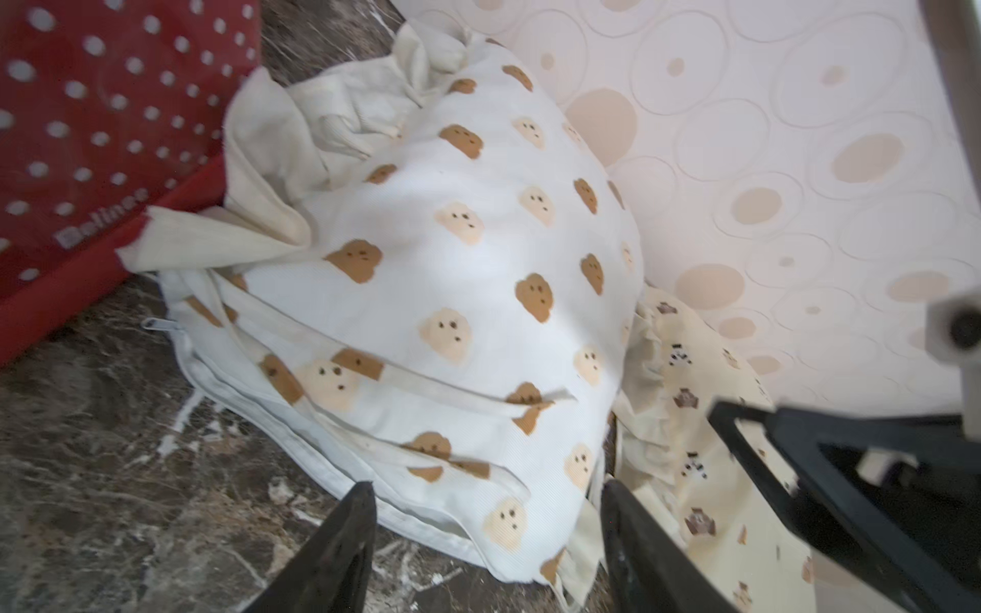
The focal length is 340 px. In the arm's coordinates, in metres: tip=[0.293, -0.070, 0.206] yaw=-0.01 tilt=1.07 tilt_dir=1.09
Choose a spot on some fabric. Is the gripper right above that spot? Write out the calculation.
Fabric: pixel (414, 311)
Going straight down, the gripper lands at: (305, 483)
Gap right in the picture: about 0.031 m
Gap up in the picture: about 0.101 m
Picture right, in the arm's axes = (cos(yaw), sin(yaw)) = (cos(-0.01), sin(-0.01)) = (1.000, -0.010)
Picture up, in the arm's axes = (-sin(yaw), cos(yaw)) = (0.010, 1.000)
Move = gap right * picture right + gap up * picture up = 0.031 * (1.000, -0.010) + 0.101 * (0.010, 1.000) = (0.032, 0.101) m
Target = tip + move = (0.293, -0.070) + (0.032, 0.101) = (0.325, 0.031) m
Distance to move = sqrt(0.032^2 + 0.101^2) = 0.106 m
Lined up (within 0.02 m)? 0.106 >= 0.02, so no
